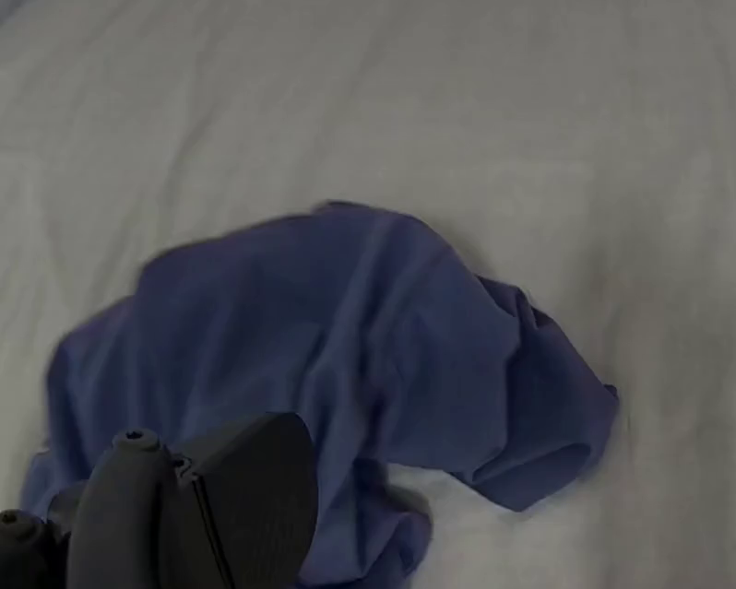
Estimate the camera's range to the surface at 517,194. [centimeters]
About 30.7 cm.
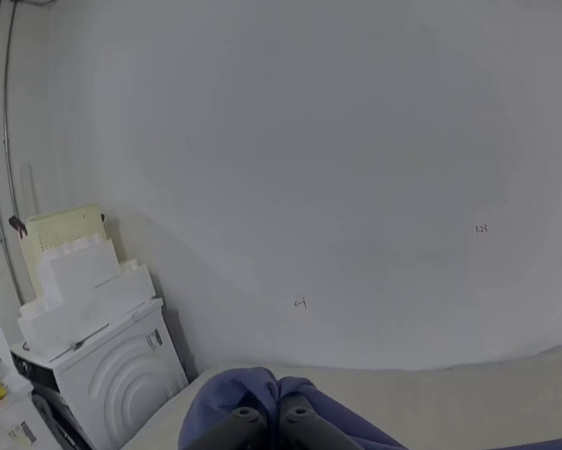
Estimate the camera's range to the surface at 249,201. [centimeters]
About 103.6 cm.
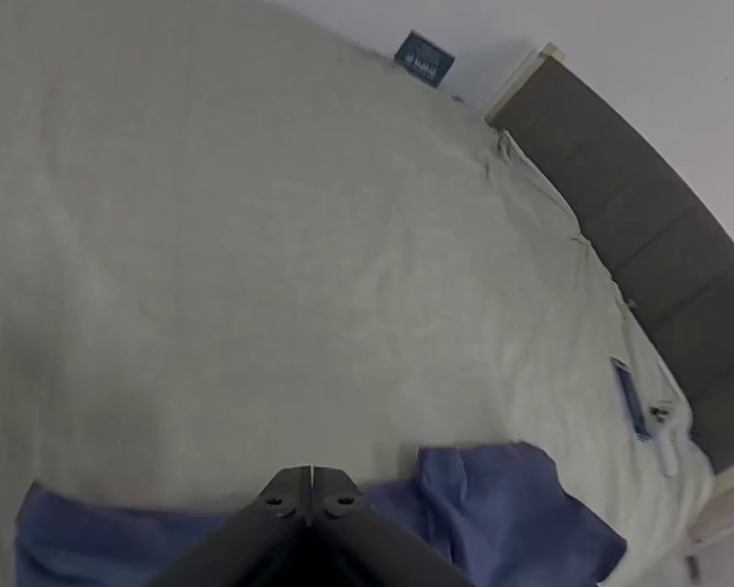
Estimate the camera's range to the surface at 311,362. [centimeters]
About 33.8 cm.
